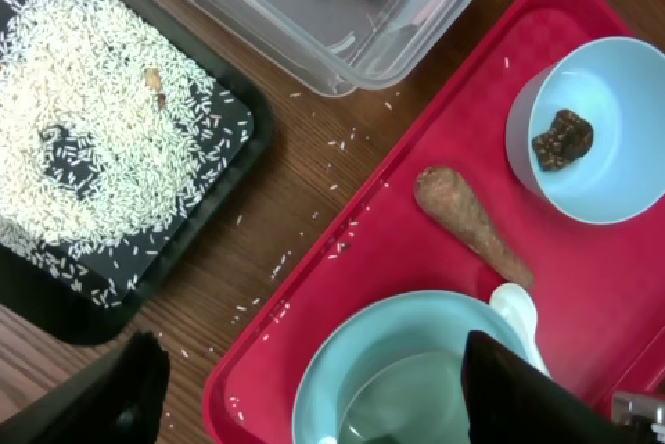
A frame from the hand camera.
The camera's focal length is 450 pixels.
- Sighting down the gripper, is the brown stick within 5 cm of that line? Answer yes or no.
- No
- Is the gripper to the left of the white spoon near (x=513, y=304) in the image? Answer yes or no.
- Yes
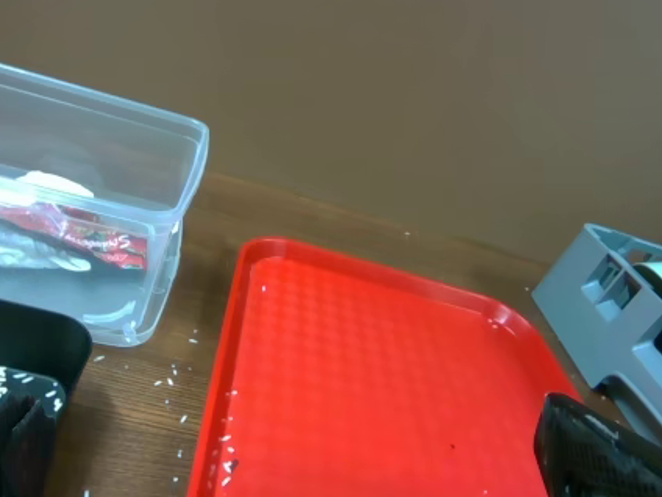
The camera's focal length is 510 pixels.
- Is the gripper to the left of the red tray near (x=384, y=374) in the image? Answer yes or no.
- Yes
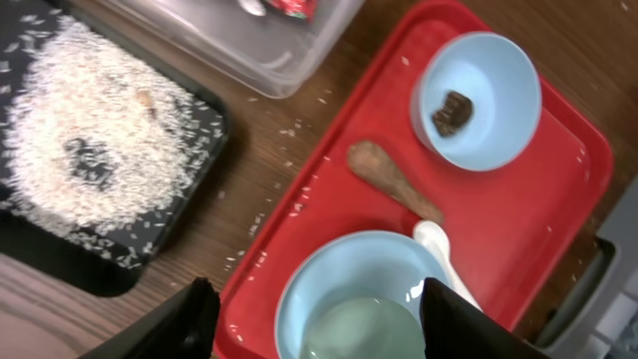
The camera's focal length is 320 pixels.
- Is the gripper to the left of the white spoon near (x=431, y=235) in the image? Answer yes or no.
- Yes
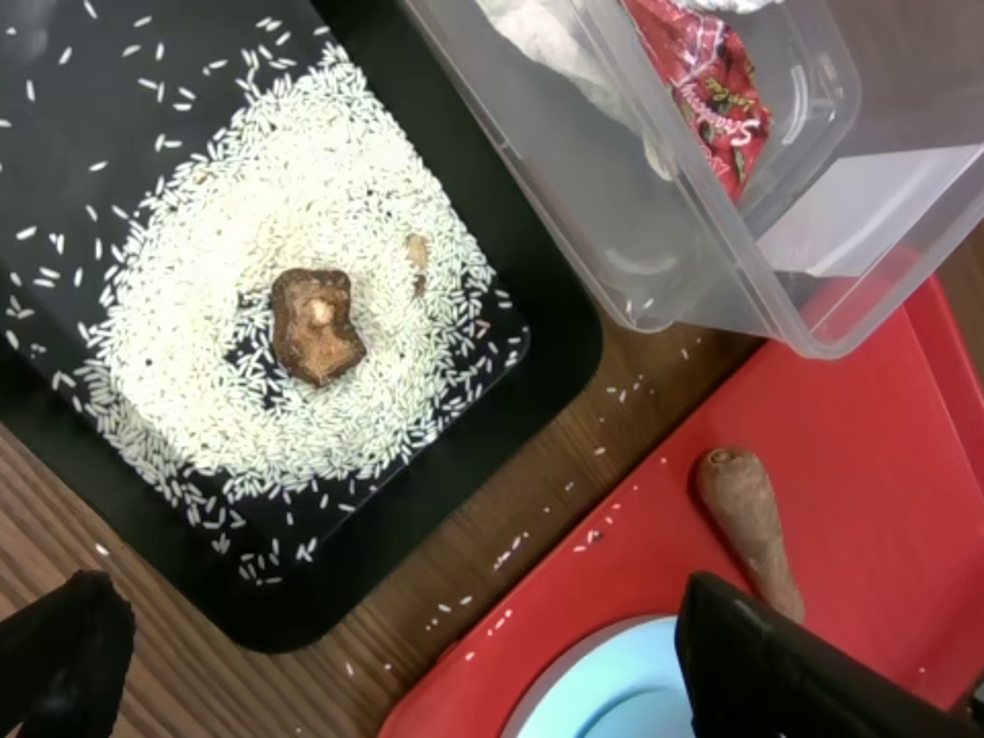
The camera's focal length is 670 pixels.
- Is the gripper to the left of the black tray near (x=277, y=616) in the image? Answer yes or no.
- No
